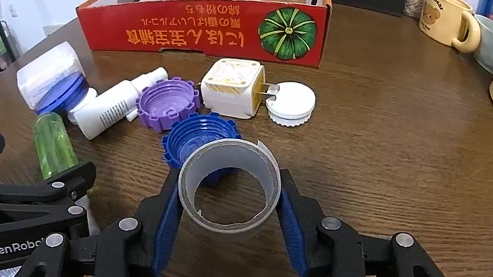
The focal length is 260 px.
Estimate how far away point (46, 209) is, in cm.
9.0
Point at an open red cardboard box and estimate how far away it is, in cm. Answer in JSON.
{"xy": [208, 29], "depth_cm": 26.3}
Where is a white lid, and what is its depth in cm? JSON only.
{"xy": [292, 100], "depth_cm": 19.4}
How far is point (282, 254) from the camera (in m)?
0.125
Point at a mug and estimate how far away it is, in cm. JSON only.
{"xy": [441, 21], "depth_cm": 28.8}
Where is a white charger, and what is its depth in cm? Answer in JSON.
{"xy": [233, 91], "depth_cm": 19.1}
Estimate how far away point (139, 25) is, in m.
0.283
